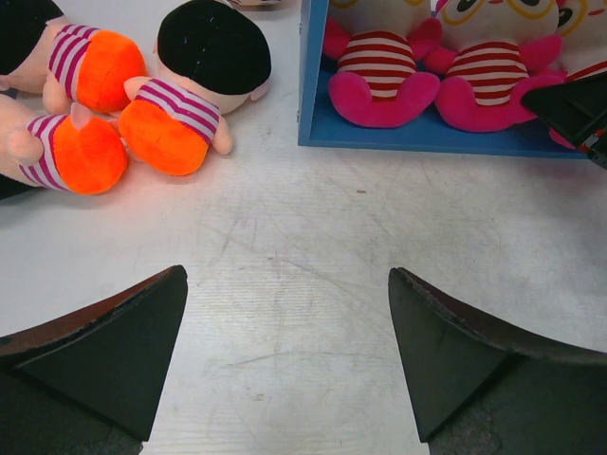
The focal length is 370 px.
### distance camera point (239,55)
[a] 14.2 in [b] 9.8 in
[a] 14.2 in

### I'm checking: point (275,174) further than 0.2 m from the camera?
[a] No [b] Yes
[b] Yes

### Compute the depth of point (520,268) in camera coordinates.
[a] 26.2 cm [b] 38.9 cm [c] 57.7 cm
[b] 38.9 cm

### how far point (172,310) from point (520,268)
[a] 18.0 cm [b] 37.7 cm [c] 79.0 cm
[b] 37.7 cm

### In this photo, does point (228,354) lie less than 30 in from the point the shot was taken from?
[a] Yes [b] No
[a] Yes

